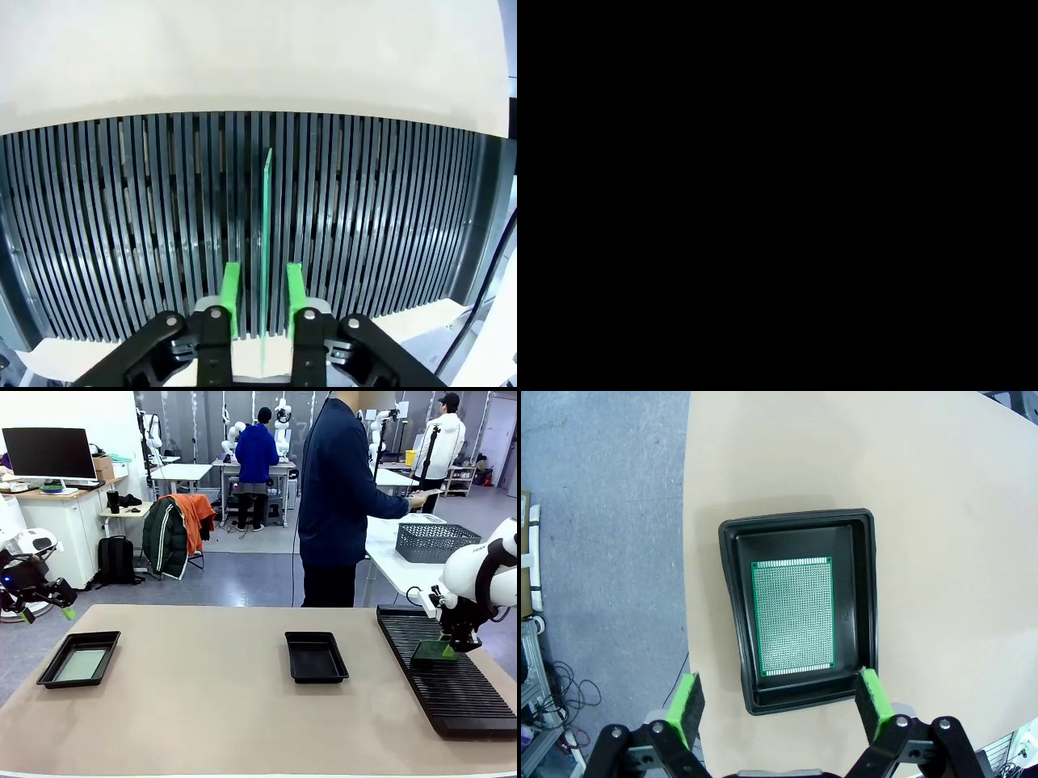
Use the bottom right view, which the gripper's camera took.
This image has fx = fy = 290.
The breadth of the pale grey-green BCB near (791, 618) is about eight centimetres.
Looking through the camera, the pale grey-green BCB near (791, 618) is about twenty-nine centimetres away.
